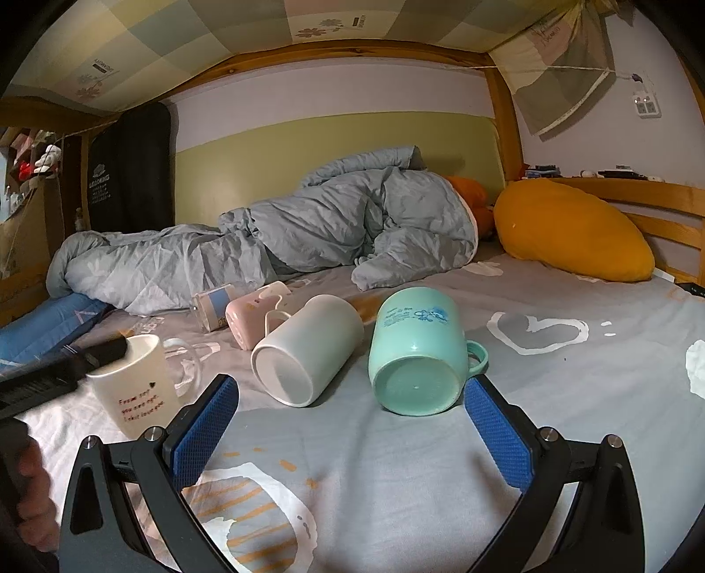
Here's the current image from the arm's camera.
| sensor-to-point (277, 330) distance | 253 mm |
| point (299, 280) vs point (558, 272) depth delta | 190 mm |
| point (241, 278) distance from viewpoint | 626 mm |
| camera distance difference point (249, 167) vs point (172, 454) | 869 mm |
| point (311, 173) z-depth | 829 mm |
| direct distance point (277, 330)–point (172, 454) | 200 mm |
